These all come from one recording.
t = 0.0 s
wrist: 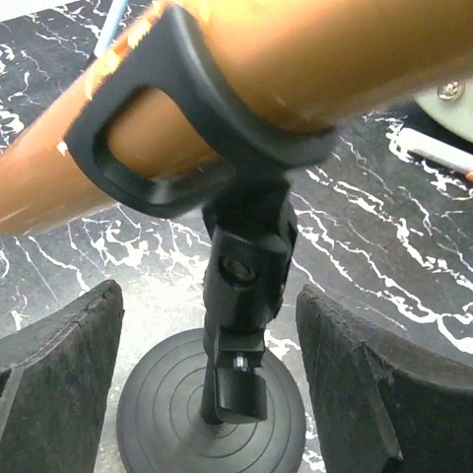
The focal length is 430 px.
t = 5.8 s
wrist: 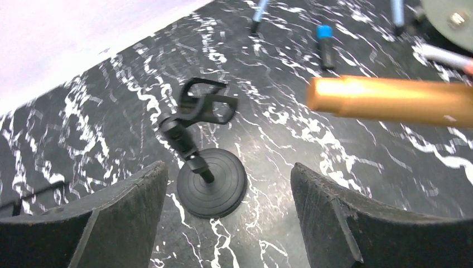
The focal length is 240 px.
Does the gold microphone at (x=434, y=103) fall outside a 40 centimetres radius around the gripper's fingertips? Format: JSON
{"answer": false}

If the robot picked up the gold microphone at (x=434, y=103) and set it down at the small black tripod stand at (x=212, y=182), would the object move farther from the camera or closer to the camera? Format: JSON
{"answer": "farther"}

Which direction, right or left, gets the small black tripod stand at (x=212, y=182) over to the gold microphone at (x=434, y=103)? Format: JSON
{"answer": "right"}

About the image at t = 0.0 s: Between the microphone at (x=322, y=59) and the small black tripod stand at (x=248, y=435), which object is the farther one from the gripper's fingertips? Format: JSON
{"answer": "small black tripod stand"}

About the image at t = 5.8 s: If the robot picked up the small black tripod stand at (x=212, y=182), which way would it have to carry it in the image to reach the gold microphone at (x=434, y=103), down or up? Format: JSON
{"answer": "up"}

